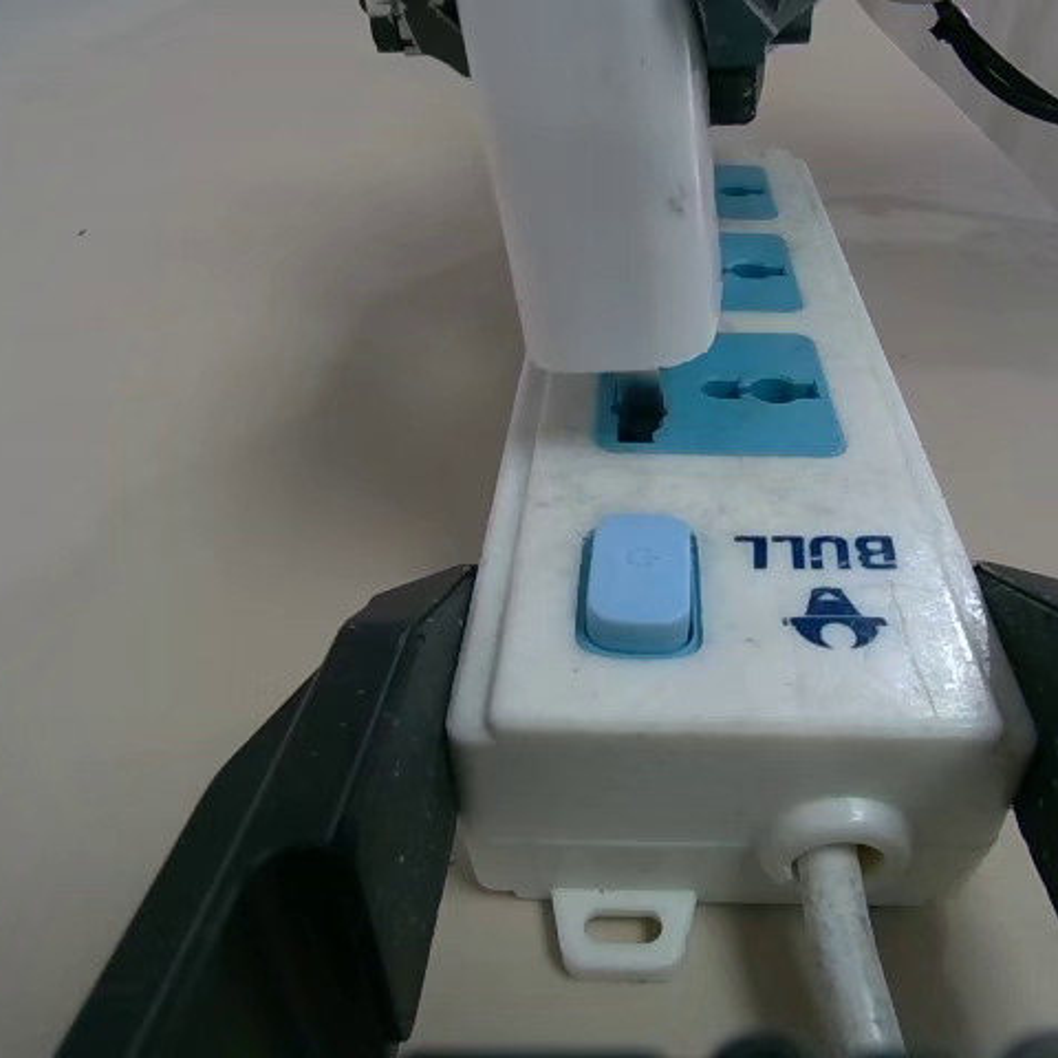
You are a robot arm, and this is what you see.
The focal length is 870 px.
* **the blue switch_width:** 12mm
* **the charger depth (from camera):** 85mm
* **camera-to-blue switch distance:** 90mm
